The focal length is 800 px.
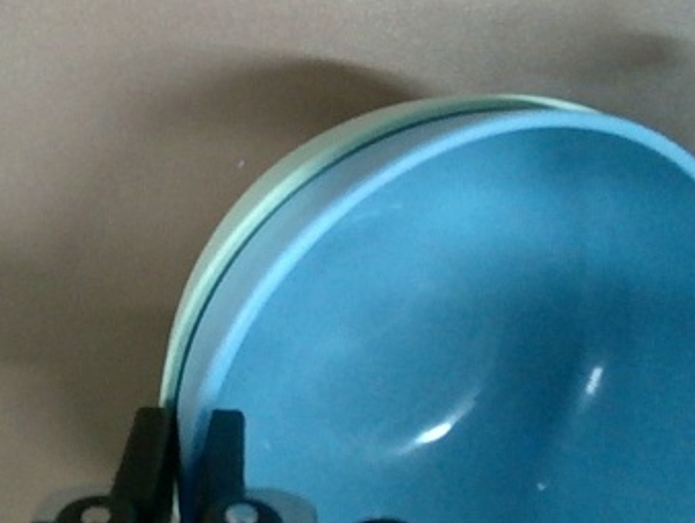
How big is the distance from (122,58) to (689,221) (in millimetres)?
135

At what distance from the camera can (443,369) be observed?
0.730 ft

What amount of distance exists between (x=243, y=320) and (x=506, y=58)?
11.0cm

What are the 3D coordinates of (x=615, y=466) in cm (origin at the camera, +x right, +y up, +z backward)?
(6.6, -5.0, -21.4)

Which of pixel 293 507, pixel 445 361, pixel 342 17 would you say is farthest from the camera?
pixel 445 361

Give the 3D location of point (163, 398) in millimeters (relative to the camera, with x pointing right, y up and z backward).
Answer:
(-39, -29, -167)

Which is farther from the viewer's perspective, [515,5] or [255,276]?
[515,5]

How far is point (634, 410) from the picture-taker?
213 millimetres

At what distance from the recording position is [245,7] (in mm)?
190

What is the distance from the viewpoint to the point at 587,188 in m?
0.20

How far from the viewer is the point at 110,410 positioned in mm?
220

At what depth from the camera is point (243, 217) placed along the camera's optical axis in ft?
0.55

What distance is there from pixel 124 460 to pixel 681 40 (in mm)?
183

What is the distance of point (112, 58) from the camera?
186 millimetres

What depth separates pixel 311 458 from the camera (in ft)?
0.69

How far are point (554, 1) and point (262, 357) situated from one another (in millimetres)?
119

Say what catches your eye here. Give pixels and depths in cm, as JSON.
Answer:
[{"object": "dull sage-green bowl", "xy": [227, 268], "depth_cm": 16.6}]

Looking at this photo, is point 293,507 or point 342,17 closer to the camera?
point 293,507
